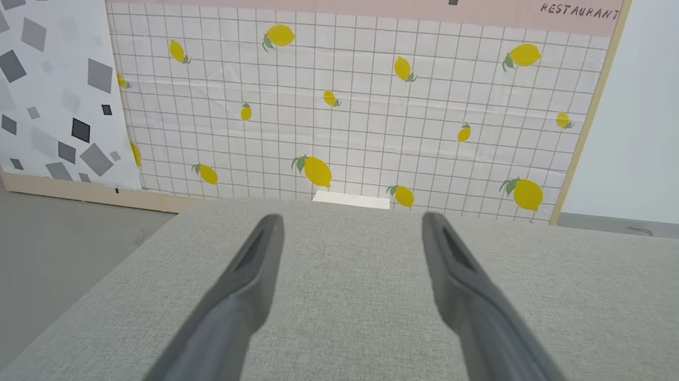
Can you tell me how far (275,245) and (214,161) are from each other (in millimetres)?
993

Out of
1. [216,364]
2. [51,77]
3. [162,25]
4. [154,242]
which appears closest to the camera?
[216,364]

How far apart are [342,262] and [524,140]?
745 mm

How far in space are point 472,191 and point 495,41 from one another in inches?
15.06

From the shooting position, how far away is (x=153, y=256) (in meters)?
0.375

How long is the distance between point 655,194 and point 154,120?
1.493 metres

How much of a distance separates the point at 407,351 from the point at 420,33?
2.489 feet

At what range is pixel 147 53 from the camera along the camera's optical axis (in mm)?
910

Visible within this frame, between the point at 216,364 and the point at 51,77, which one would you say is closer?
the point at 216,364

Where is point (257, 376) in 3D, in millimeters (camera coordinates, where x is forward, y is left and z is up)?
(238, 57, -130)

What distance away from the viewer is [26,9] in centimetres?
89.6

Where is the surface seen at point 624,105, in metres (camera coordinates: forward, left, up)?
(0.907, -0.754, 0.227)

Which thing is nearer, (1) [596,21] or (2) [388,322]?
(2) [388,322]

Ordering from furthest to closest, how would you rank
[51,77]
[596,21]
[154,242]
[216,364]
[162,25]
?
[51,77], [162,25], [596,21], [154,242], [216,364]

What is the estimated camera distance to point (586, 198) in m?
1.048

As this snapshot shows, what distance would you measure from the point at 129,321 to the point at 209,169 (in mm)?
793

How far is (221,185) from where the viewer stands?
1051mm

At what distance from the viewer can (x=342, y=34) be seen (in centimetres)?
84.0

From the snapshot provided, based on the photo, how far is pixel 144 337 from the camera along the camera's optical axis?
26.9cm

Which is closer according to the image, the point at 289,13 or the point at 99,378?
the point at 99,378

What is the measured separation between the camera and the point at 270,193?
1032 mm

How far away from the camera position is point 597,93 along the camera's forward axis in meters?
0.829

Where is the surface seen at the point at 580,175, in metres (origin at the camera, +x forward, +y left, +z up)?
(1.011, -0.705, 0.046)
